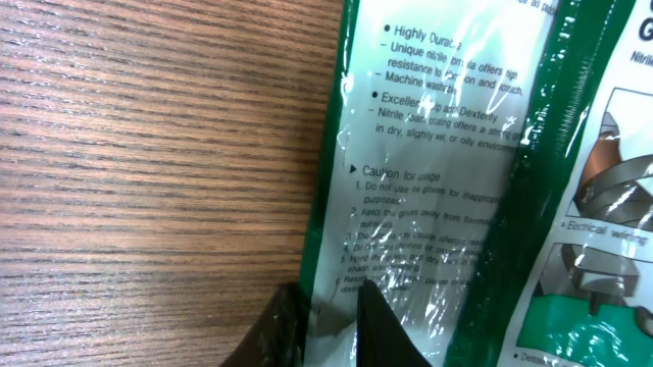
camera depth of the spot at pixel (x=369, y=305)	3 in
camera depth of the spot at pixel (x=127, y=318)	3 in
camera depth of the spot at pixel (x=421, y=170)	4 in
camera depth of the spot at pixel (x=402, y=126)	4 in
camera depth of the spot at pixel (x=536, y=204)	4 in
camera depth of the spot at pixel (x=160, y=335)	4 in
